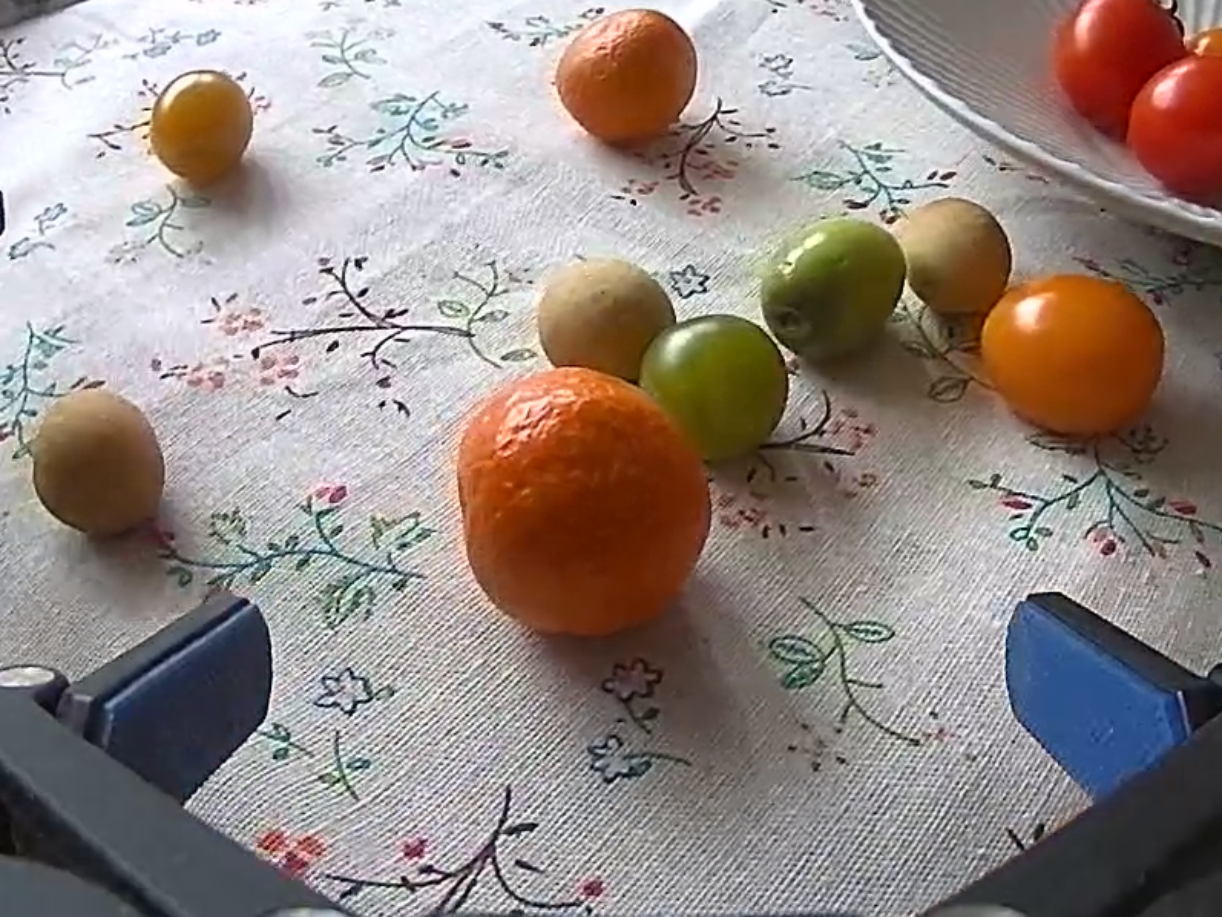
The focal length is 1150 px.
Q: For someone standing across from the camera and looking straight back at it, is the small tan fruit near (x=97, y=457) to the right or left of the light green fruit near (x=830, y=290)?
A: right
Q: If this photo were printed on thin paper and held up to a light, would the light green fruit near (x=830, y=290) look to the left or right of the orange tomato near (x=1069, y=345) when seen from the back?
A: right
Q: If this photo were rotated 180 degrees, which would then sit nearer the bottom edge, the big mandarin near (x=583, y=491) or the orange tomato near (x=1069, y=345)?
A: the orange tomato
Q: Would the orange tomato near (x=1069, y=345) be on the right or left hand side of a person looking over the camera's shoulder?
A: right
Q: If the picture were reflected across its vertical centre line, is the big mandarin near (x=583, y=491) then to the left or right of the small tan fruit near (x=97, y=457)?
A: left
